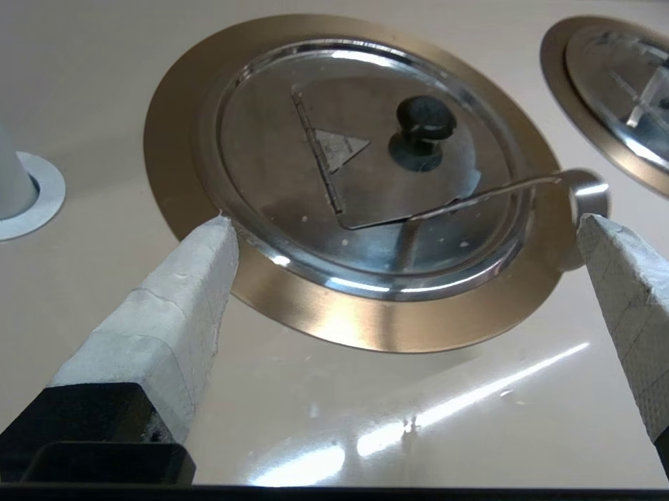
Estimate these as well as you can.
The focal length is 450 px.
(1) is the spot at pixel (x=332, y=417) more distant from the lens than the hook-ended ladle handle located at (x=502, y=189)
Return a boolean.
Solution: False
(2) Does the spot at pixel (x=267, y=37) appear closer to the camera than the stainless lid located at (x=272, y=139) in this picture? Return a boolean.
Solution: False
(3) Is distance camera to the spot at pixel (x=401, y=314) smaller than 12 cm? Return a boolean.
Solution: False
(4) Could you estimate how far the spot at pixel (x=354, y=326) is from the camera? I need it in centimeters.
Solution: I'd say 24.3 cm.
